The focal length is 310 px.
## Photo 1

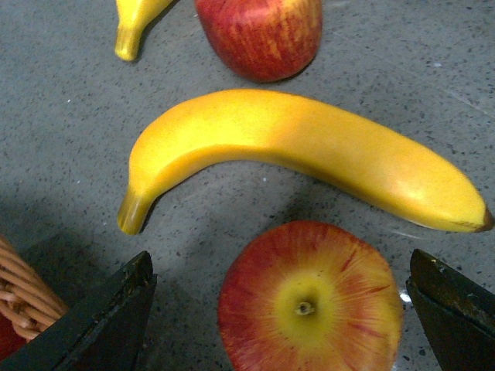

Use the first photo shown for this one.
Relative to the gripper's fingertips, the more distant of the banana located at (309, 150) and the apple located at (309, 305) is the banana.
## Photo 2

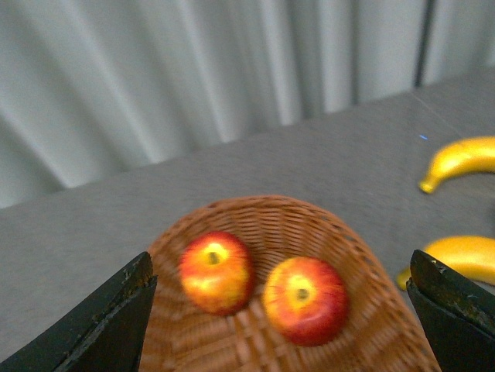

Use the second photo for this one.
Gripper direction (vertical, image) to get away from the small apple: up.
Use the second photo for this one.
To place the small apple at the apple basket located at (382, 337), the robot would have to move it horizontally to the right in the image.
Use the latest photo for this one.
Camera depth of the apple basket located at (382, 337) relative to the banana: closer.
